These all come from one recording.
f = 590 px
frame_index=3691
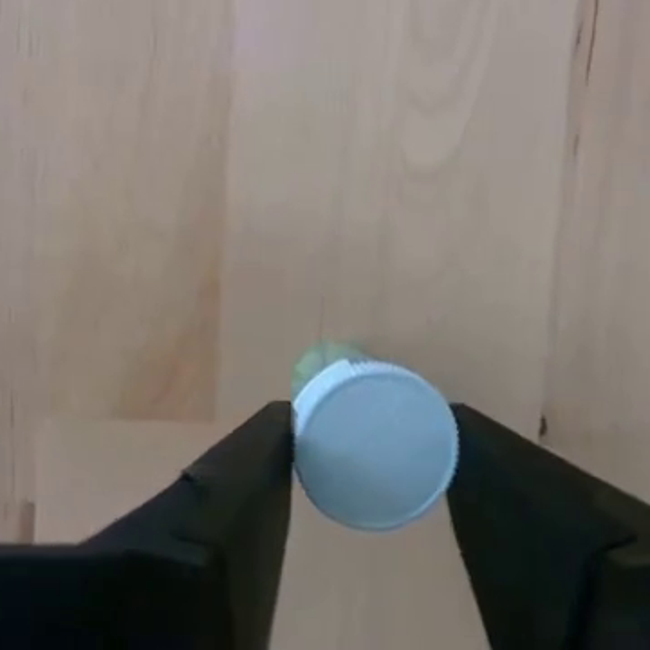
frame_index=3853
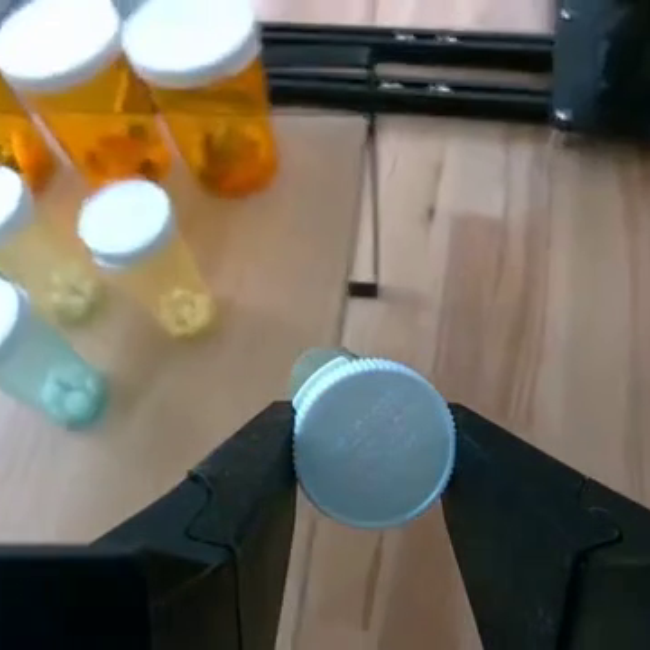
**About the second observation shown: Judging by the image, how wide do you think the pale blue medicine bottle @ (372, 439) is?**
About 26 mm

